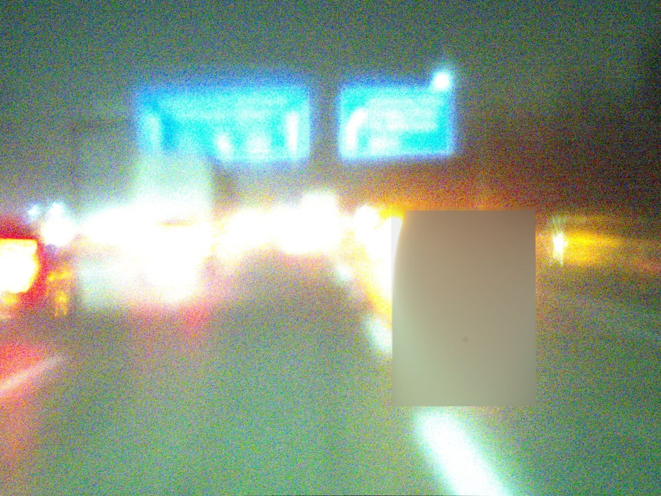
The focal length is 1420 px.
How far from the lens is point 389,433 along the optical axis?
10.6 meters

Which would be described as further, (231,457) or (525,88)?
(525,88)

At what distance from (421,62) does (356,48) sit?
3.61 meters

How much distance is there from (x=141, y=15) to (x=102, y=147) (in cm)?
735

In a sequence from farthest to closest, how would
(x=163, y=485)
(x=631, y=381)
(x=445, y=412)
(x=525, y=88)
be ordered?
(x=525, y=88)
(x=631, y=381)
(x=445, y=412)
(x=163, y=485)

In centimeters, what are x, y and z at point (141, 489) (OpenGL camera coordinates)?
(-112, -142, -838)

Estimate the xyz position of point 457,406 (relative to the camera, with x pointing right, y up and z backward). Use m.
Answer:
(1.08, -1.33, -11.95)

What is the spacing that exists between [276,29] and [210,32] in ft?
11.6

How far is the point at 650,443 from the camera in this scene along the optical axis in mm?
10122

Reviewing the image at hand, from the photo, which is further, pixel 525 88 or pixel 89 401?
pixel 525 88

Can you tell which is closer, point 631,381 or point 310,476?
point 310,476

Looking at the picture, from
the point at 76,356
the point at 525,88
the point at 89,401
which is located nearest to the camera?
the point at 89,401

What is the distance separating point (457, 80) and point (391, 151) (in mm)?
5274

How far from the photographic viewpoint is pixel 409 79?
77236 mm

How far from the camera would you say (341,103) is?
77.2 meters

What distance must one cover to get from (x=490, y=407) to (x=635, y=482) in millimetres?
3505

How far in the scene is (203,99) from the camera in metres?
77.3

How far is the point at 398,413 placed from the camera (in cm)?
1167

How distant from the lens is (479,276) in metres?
30.6

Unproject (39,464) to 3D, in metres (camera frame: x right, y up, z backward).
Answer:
(-1.86, -1.37, -9.08)

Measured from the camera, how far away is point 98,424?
11.0 meters

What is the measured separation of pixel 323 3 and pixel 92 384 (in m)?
64.8

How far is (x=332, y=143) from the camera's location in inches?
3044
